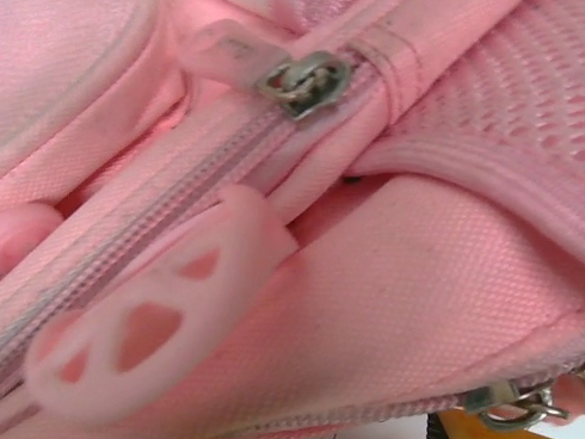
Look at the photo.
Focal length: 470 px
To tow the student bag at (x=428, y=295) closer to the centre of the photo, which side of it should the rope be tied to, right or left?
Left
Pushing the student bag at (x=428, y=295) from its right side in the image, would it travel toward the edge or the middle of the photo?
The middle
